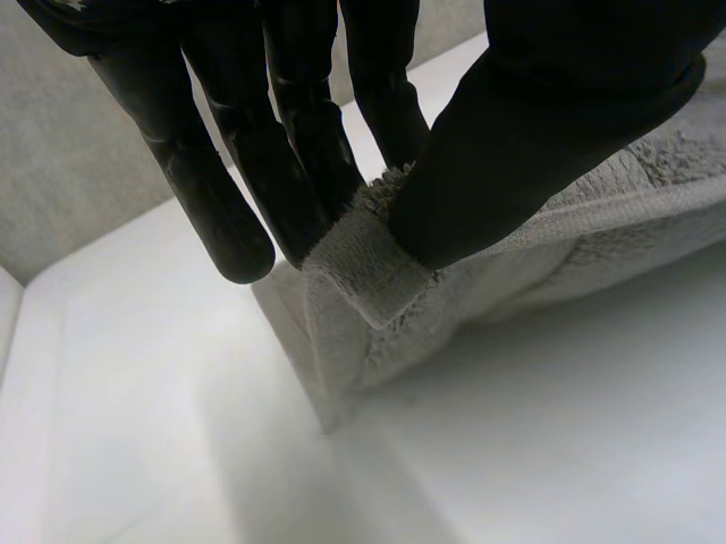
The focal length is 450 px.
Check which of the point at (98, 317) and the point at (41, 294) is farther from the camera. the point at (41, 294)
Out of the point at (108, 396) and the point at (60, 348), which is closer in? the point at (108, 396)
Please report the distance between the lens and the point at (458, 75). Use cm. 74 centimeters
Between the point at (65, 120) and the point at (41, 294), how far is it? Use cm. 24 centimeters
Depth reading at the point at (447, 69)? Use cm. 78 centimeters
